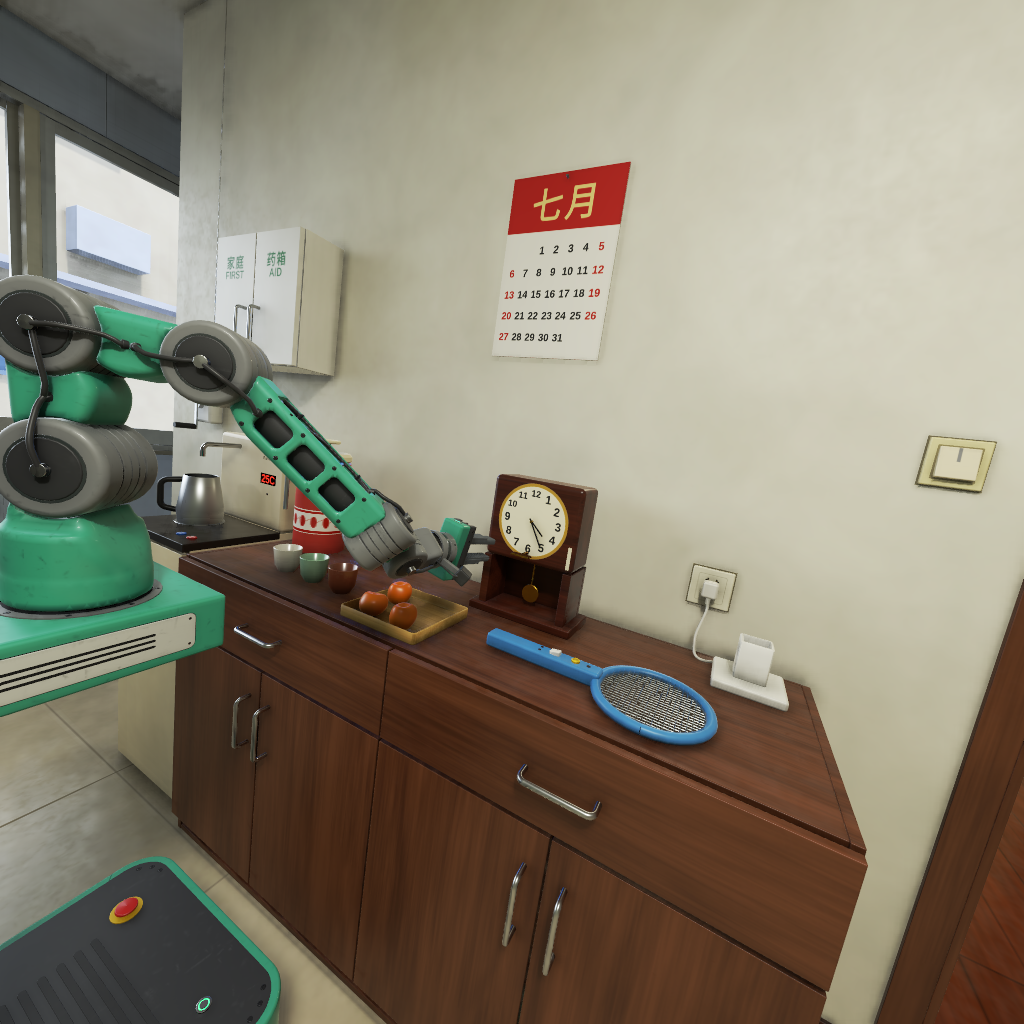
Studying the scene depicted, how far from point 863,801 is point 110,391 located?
1445 millimetres

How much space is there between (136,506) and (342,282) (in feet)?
6.977

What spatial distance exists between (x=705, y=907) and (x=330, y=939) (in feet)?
2.783

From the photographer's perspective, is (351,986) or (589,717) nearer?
(589,717)

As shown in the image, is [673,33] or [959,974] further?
[959,974]

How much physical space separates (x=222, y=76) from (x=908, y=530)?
2.609 metres

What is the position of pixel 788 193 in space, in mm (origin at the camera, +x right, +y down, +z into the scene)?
(549, -633, 862)

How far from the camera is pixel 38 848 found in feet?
3.750

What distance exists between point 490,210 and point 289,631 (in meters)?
1.167

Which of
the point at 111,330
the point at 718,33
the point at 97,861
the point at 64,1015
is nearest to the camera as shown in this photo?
the point at 111,330

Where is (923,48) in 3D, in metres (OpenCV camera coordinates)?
(0.720, -0.811, 0.759)

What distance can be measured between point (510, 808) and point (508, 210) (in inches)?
52.91

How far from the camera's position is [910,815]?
842 mm

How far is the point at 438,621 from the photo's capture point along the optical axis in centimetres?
93.6

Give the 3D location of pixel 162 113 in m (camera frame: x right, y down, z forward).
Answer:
(-1.862, -2.123, 2.310)

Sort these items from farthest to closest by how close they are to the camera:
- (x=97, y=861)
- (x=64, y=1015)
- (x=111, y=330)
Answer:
(x=97, y=861), (x=64, y=1015), (x=111, y=330)

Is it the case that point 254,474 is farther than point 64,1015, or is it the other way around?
point 254,474

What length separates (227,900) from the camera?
3.567 feet

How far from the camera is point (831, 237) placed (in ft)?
2.741

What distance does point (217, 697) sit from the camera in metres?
1.079

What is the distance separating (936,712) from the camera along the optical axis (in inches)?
32.02

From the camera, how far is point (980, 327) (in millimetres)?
751

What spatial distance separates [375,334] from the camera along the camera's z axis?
1.375 m
